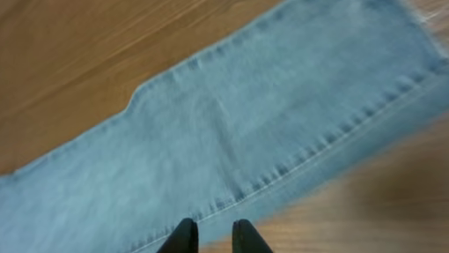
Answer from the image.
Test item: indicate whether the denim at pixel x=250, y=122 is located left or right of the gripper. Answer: right
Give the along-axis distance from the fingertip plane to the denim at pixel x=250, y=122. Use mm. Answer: 161 mm
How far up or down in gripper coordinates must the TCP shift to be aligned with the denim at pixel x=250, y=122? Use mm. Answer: down 29 mm
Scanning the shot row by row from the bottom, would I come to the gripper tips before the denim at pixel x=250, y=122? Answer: yes
